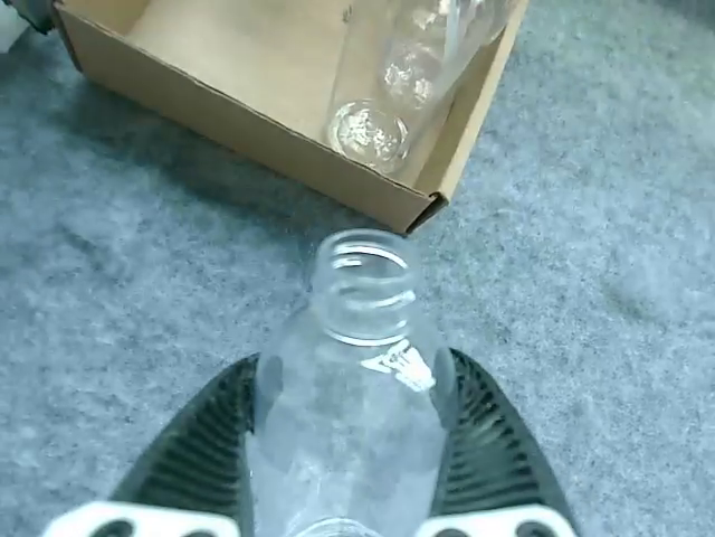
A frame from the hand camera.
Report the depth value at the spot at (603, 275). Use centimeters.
23.8 cm
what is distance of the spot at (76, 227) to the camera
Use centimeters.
18.8 cm
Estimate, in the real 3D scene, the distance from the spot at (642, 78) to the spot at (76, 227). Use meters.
0.293 m
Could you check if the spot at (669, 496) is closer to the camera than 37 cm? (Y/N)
Y
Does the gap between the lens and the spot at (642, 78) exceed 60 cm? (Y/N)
N
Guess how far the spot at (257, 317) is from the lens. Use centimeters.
19.5 cm
